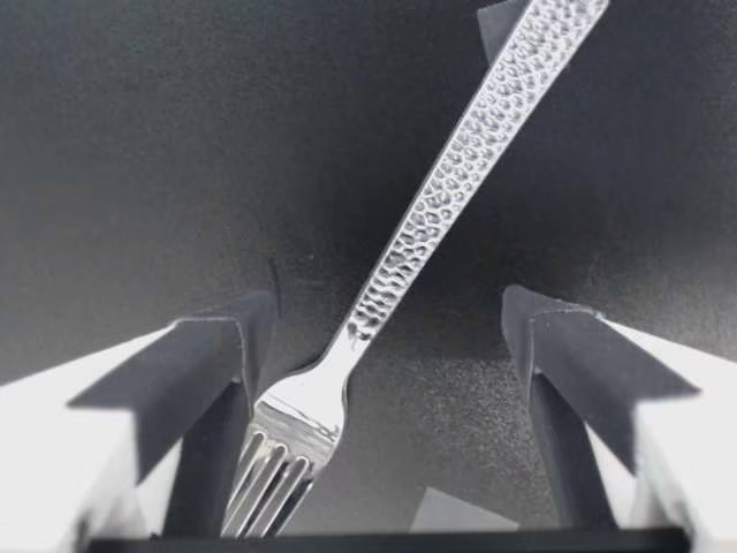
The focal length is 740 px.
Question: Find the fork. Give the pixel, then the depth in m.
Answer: (461, 173), 0.18 meters

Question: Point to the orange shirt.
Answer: I can't answer that: there isn't an orange shirt in the photo.

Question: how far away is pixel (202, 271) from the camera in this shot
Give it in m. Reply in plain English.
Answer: The range from the camera to pixel (202, 271) is 0.20 meters.

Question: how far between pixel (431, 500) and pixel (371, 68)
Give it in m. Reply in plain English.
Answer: Pixel (431, 500) and pixel (371, 68) sit about 0.12 meters from each other.

